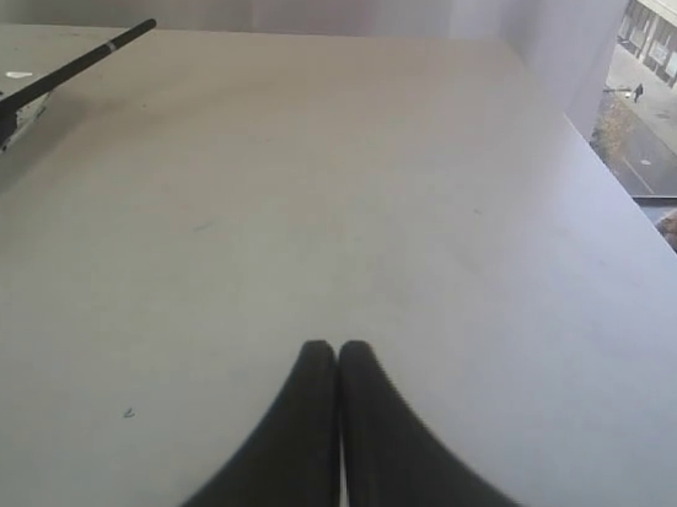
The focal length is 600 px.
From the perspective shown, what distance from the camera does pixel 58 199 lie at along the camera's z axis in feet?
1.347

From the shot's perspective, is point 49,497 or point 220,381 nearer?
point 49,497

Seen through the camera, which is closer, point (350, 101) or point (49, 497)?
point (49, 497)

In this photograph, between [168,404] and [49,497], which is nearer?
[49,497]

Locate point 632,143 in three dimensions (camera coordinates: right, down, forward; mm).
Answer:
(1144, -433, 2391)

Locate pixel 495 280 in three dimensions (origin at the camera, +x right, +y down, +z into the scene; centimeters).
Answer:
(9.6, 1.6, 37.2)

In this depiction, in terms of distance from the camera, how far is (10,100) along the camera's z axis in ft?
1.527

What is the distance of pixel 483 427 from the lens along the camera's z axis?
11.46 inches

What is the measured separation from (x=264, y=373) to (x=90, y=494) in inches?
3.63

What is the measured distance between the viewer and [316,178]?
1.475ft

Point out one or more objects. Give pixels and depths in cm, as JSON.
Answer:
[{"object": "brush", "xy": [69, 65], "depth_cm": 50.4}]

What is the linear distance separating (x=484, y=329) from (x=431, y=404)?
63 mm

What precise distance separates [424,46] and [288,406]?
0.652 m

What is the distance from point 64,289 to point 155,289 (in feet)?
0.166

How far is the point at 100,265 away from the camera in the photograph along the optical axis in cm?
36.2

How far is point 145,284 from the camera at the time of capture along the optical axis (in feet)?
1.152

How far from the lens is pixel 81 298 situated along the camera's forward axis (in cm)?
33.9

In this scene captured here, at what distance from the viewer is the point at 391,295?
35.6cm
